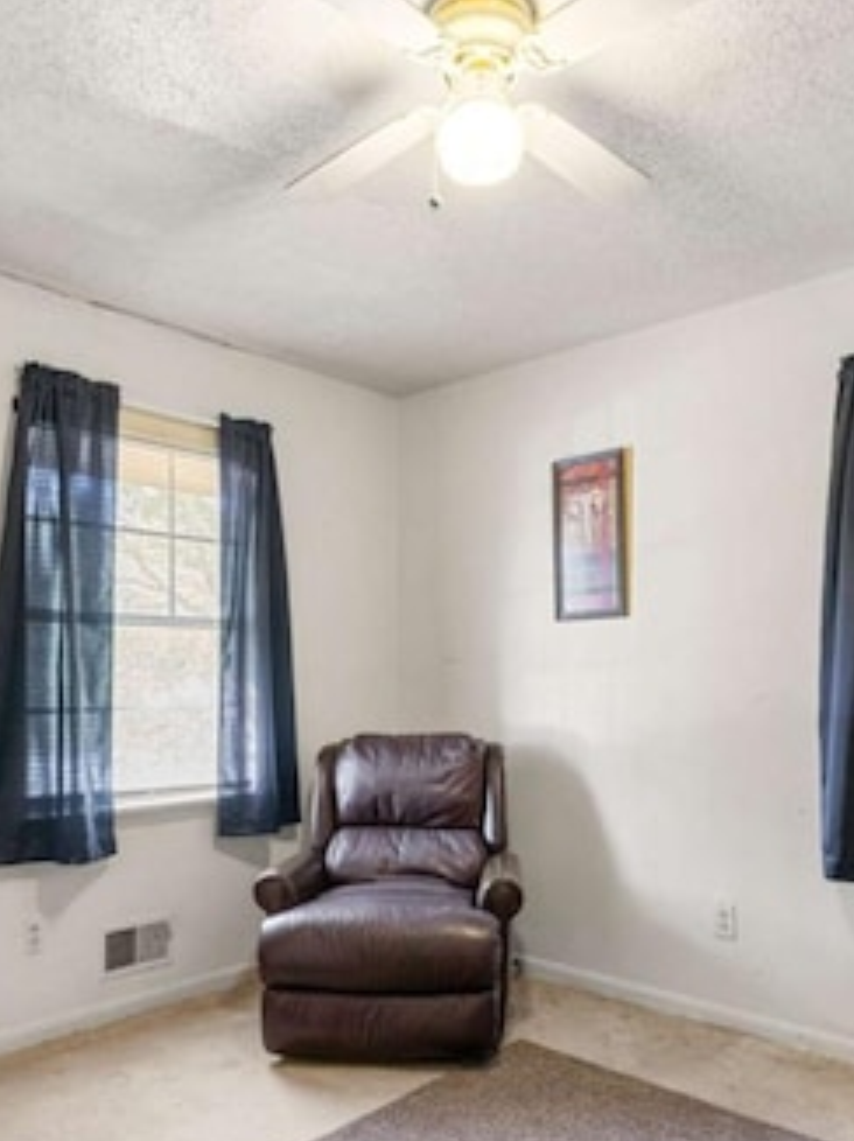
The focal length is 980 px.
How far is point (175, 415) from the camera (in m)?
3.728
